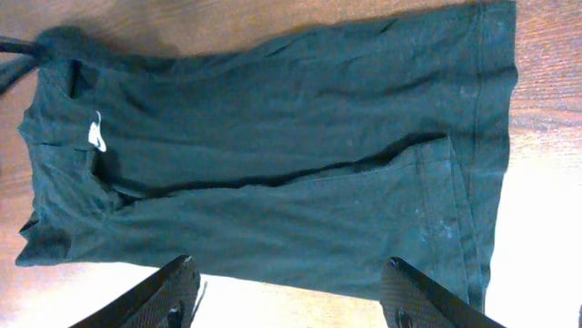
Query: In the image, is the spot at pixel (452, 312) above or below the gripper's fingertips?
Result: In the image, the spot at pixel (452, 312) is below the gripper's fingertips.
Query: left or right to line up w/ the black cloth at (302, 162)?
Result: From what I can see, right.
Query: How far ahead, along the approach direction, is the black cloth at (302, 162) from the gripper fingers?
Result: About 189 mm along the axis.
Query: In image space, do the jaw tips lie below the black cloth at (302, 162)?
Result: Yes.
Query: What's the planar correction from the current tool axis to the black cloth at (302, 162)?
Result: You'd move 12 mm right and 47 mm down.
